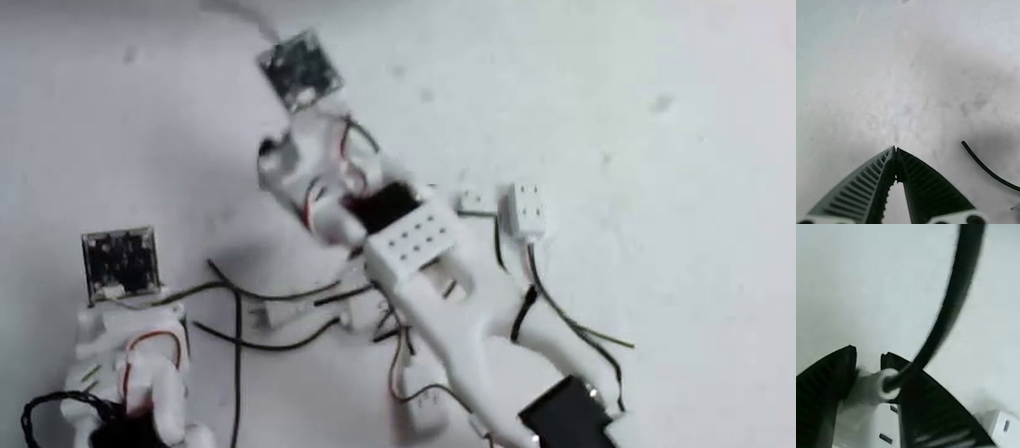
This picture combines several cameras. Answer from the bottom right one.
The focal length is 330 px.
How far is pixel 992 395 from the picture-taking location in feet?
0.81

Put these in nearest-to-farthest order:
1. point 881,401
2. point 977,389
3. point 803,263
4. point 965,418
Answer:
1. point 965,418
2. point 881,401
3. point 977,389
4. point 803,263

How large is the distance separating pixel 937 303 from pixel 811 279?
111mm

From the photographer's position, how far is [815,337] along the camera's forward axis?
261 millimetres

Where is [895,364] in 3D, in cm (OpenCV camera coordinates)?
(-0.5, 1.1, 12.7)

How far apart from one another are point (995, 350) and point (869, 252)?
13.5cm

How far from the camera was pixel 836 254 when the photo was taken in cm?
29.3

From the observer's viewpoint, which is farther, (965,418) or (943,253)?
(943,253)

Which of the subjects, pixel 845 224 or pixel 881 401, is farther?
pixel 845 224

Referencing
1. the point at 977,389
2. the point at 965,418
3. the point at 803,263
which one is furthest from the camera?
the point at 803,263

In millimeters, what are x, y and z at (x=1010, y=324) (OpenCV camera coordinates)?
(79, -9, 270)

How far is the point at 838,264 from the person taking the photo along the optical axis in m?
0.29

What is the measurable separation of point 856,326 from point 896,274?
5.9cm

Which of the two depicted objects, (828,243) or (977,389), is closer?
(977,389)

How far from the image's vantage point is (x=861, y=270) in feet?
0.94

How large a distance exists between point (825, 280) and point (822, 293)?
0.041 ft

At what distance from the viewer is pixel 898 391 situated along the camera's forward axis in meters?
0.12

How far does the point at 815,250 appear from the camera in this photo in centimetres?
29.4

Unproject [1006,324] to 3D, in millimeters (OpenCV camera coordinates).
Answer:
(76, -9, 269)

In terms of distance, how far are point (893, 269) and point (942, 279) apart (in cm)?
4.2

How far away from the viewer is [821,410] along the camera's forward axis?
3.87 inches

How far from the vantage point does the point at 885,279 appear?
0.28 metres
